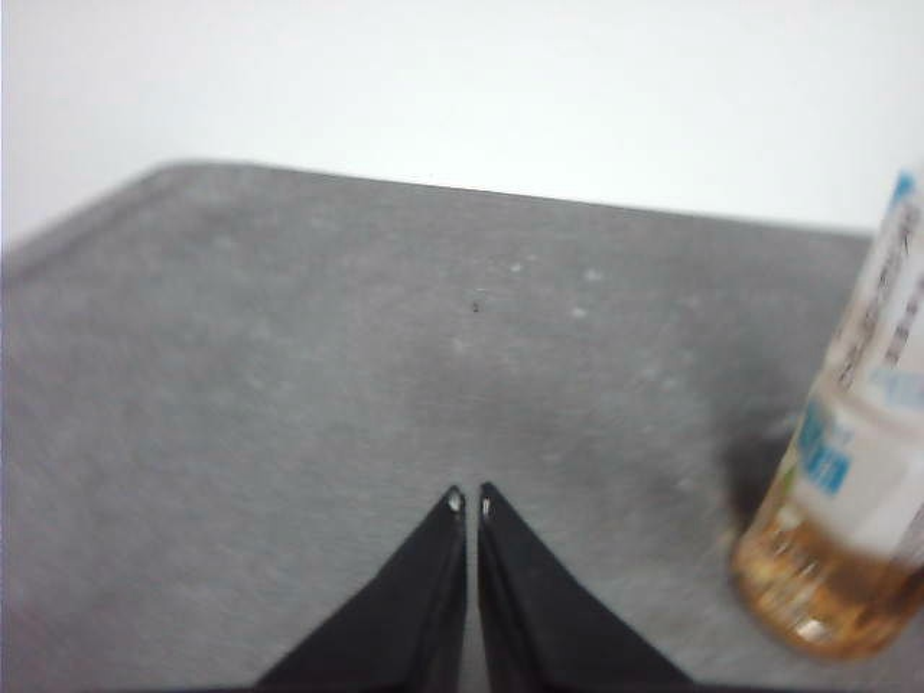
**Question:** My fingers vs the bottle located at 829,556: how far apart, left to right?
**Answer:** About 13 cm to the right, I think.

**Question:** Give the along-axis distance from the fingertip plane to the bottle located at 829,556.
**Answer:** Looks like 9 cm.

